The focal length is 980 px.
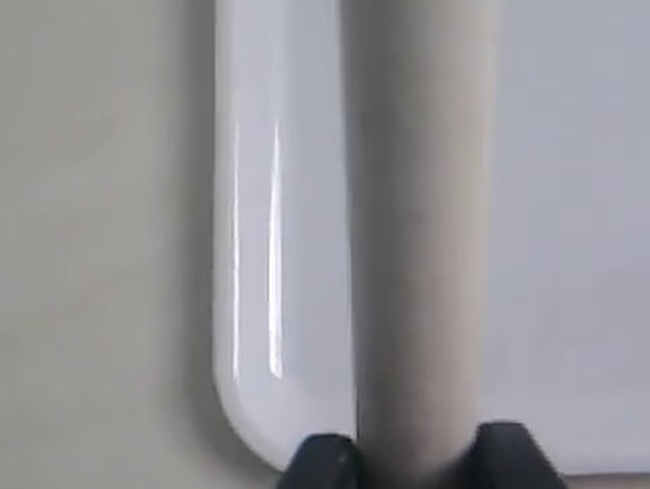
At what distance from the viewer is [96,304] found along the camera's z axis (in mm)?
285

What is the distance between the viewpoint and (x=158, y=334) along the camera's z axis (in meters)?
0.280

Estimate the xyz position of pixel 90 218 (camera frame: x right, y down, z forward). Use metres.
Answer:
(-0.068, -0.008, 0.291)

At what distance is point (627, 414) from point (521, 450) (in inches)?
5.95

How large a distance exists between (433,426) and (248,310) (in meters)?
0.165

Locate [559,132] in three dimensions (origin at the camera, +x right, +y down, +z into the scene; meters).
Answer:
(0.064, -0.030, 0.264)

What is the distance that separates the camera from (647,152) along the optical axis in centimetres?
25.8

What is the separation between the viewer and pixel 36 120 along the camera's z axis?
11.86 inches

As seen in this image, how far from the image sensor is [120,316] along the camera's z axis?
283 millimetres

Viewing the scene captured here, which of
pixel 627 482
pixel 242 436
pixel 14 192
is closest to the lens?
pixel 627 482

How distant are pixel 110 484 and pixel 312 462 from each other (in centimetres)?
18.0

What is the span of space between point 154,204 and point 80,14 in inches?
2.58

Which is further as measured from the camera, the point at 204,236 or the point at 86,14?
the point at 86,14

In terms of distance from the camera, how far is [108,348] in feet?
0.925

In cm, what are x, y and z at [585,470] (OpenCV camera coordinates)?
(6.6, 5.7, 24.6)

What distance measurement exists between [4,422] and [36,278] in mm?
41

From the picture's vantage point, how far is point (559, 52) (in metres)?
0.268

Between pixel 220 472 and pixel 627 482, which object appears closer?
pixel 627 482

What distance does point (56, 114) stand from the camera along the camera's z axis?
30.0cm

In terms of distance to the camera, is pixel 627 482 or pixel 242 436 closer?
pixel 627 482

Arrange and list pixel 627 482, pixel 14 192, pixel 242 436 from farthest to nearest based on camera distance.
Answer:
pixel 14 192
pixel 242 436
pixel 627 482

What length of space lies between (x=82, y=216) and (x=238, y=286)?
54 mm

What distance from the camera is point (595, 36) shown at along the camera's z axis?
26.7 centimetres
